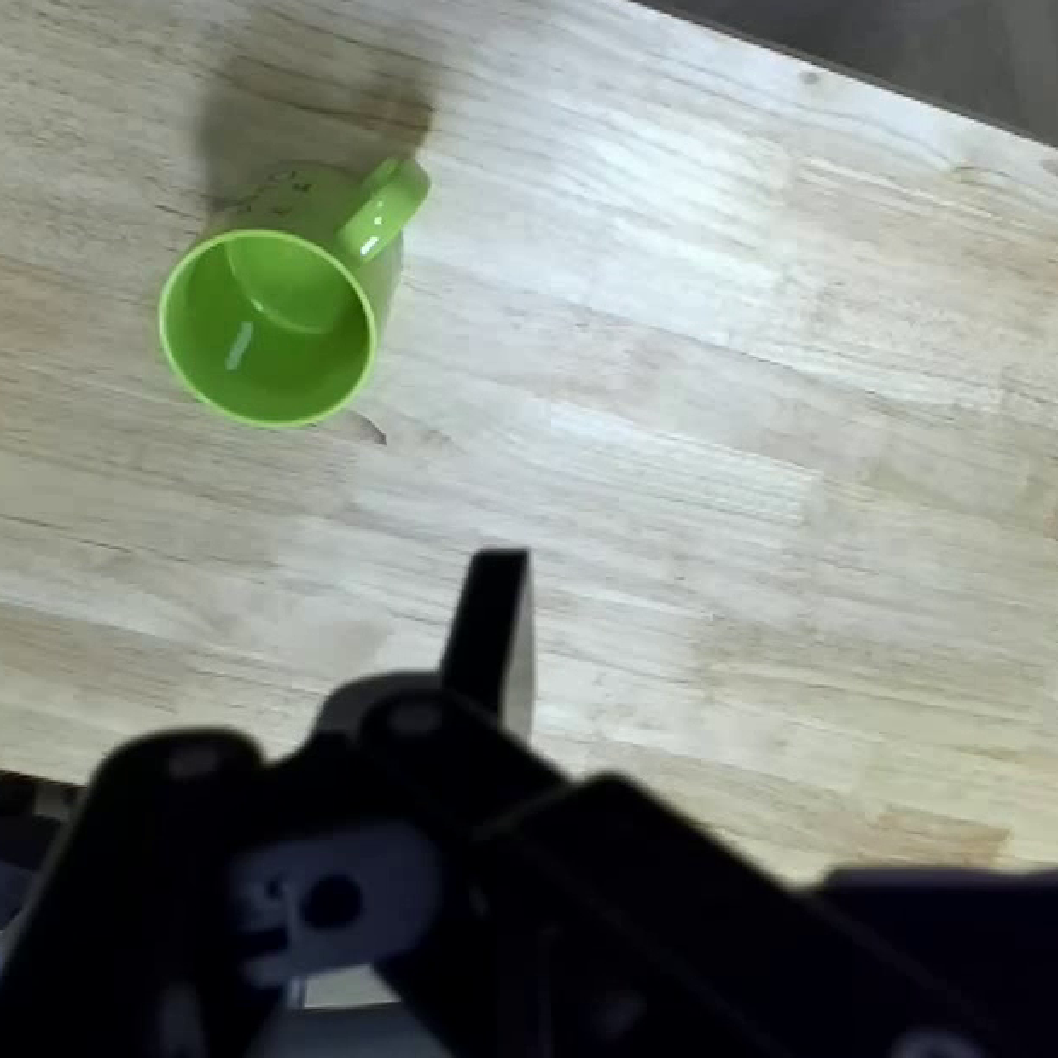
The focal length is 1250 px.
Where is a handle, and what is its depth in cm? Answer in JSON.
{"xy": [395, 190], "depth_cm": 49.9}
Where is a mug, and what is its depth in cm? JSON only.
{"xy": [280, 287], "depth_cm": 58.0}
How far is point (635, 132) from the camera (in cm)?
56.0
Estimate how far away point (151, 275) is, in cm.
58.2
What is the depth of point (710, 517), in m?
0.661
